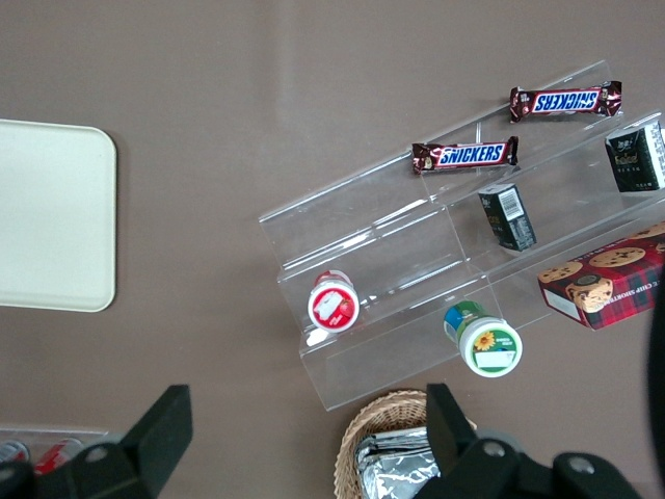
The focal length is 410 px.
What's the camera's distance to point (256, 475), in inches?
Its depth is about 24.5 inches.

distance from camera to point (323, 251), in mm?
About 567 millimeters from the camera.

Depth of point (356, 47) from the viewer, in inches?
Its depth is about 21.2 inches.

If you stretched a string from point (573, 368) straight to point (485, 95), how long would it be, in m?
0.405 meters

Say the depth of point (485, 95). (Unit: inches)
Maybe 21.6 inches.

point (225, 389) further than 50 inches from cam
no

